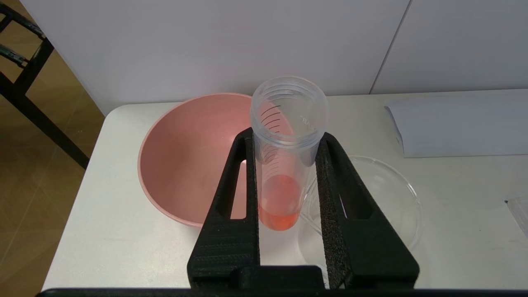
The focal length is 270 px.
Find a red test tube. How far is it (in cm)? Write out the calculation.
Location: (285, 165)
Edges: (255, 151), (315, 156)
Span in pixels = sqrt((315 - 255)^2 + (156 - 151)^2) = 60 px
True span ≈ 2.7 cm
Depth = focal length * true span / span in pixels = 270 * 2.7 / 60 = 12.2 cm
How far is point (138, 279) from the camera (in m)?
0.258
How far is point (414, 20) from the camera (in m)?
0.307
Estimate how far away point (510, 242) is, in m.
0.274
